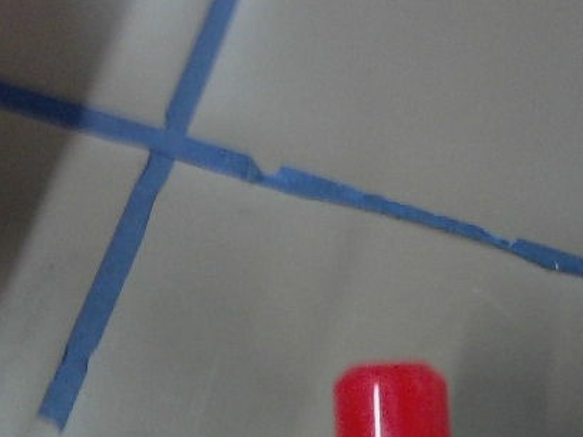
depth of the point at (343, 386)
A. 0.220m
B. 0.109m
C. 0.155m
C

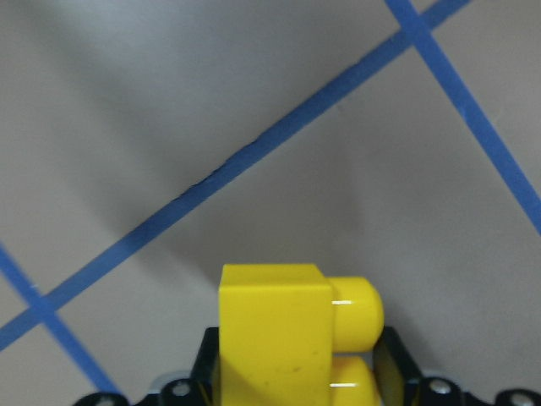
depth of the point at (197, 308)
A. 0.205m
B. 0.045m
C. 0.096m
A

